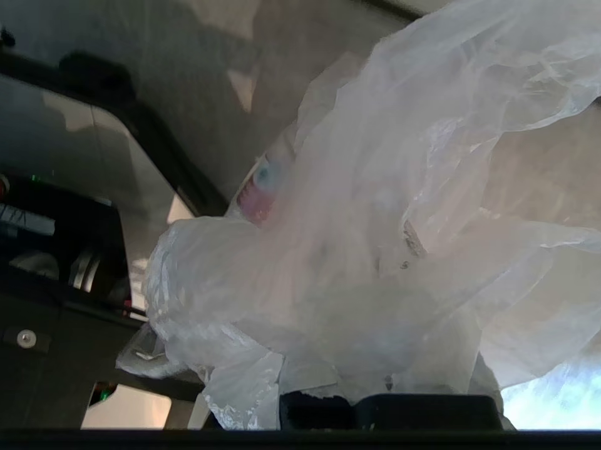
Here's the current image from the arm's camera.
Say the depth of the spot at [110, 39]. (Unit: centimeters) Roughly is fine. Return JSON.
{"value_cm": 62}
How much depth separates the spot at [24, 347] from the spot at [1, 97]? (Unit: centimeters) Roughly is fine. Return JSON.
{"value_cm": 11}
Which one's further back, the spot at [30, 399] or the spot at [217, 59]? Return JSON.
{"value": "spot at [217, 59]"}
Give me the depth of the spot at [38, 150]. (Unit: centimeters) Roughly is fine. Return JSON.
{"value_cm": 45}
